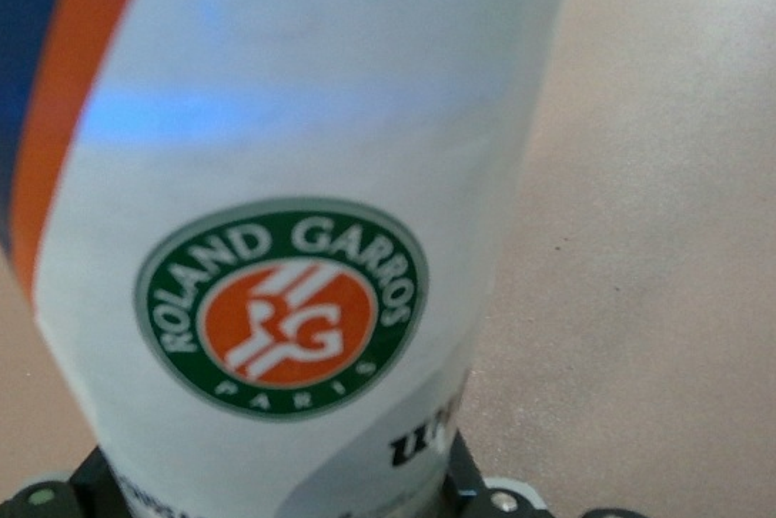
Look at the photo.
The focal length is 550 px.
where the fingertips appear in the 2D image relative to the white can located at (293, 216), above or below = below
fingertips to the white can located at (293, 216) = 12.5 centimetres
